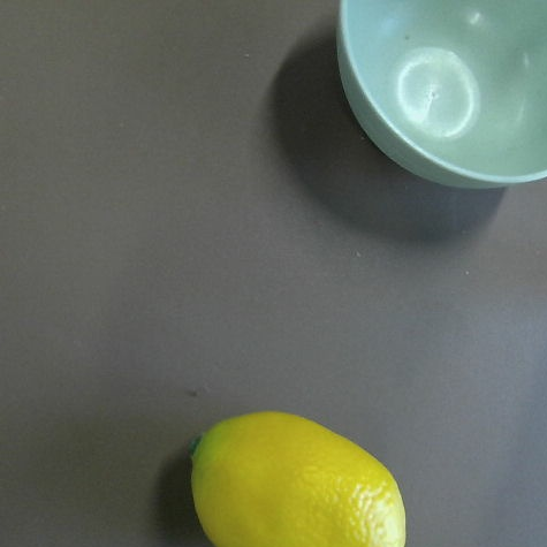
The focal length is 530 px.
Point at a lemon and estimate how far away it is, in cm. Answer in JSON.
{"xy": [296, 489], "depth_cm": 18.3}
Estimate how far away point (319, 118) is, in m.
0.27
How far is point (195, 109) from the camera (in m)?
0.26
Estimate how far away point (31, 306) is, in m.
0.23
